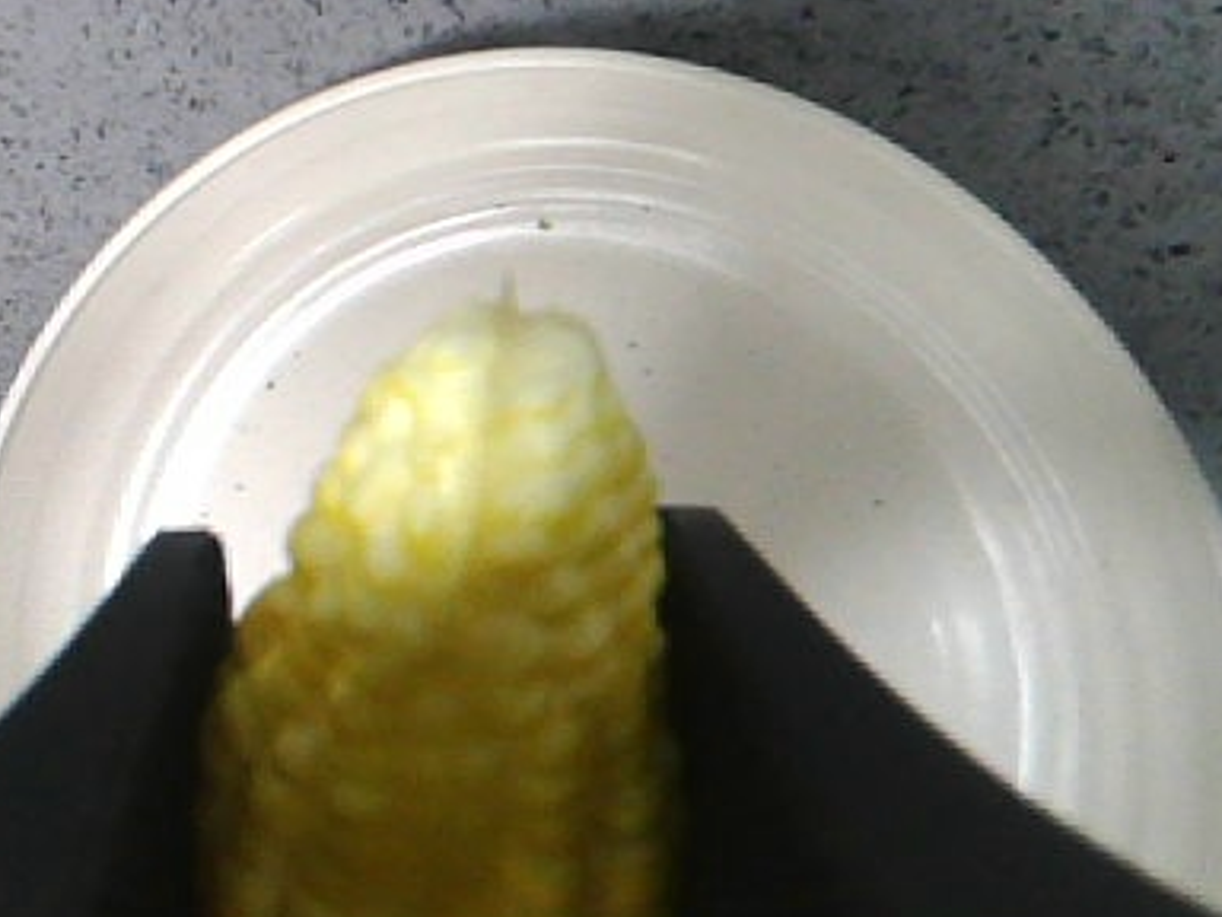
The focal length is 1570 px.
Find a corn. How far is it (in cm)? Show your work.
Pixel: (437, 797)
Edge pixels: (224, 679), (660, 679)
Apparent size = 660 - 224 = 436 px
Real size ~ 2.9 cm
Depth = focal length * real size / apparent size = 1570 * 2.9 / 436 = 10.4 cm
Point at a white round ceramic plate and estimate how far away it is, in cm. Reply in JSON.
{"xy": [860, 374], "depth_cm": 22.6}
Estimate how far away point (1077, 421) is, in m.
0.210
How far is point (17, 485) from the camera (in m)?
0.249
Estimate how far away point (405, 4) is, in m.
0.261
